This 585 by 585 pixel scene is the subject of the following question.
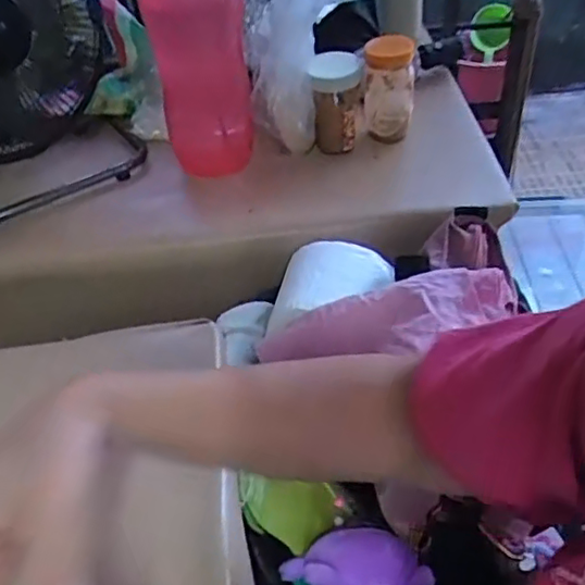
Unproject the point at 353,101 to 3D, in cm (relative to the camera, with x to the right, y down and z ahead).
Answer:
(7.7, -24.0, 86.4)

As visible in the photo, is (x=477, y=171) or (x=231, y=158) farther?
(x=477, y=171)

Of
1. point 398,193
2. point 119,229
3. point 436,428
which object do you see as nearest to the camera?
point 436,428

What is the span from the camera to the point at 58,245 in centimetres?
74.6

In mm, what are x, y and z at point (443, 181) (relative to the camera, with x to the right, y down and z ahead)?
(261, -193, 1193)

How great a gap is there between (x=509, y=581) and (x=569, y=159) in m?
2.29

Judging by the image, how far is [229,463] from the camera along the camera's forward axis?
0.42 meters

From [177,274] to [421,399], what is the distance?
0.43 meters

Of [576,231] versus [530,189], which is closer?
[576,231]

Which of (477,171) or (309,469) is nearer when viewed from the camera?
(309,469)

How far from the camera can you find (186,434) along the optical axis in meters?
0.40

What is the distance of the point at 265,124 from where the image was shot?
805 mm

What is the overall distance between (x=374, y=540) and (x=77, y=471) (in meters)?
0.28

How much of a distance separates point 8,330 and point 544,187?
2.13 metres

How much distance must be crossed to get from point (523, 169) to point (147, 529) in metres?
2.38

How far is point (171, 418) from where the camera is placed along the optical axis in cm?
39.6

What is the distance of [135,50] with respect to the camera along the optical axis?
3.498 feet

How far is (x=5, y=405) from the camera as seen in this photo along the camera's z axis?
505 millimetres

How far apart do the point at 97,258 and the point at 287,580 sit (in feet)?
1.29

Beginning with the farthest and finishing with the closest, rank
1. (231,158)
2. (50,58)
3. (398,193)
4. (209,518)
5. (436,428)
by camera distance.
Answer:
(398,193)
(50,58)
(231,158)
(209,518)
(436,428)

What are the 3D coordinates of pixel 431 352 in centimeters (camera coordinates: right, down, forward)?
(8.5, 3.7, 41.9)

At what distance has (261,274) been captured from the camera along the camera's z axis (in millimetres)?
777

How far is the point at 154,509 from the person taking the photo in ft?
1.48
